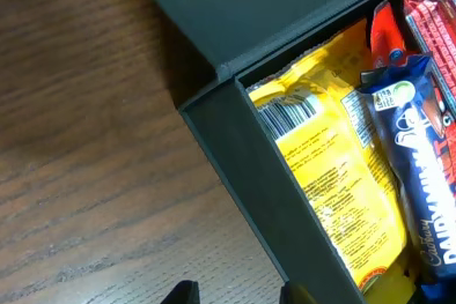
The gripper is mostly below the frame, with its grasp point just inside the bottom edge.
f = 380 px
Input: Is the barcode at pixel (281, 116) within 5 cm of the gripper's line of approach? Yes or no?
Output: Yes.
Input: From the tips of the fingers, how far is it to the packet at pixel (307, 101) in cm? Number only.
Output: 12.1
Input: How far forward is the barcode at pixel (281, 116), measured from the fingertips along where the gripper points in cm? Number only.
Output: 10.7
